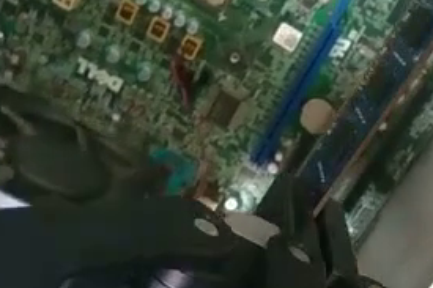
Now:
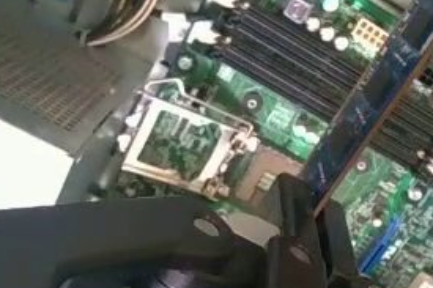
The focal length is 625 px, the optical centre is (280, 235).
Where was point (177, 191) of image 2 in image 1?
out of view
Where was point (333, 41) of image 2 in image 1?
out of view
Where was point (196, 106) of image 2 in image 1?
out of view
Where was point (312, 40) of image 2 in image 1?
out of view
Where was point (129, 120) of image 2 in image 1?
out of view
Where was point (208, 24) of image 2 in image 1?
out of view
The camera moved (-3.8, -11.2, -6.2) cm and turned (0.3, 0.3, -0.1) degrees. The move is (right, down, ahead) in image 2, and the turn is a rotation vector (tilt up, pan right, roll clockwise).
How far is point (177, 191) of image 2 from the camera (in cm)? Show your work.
Match in image 1: out of view, so can't triangulate
Depth by eye: about 38.6 cm
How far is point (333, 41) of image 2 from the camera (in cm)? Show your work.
Match in image 1: out of view, so can't triangulate
Depth by eye: about 33.5 cm
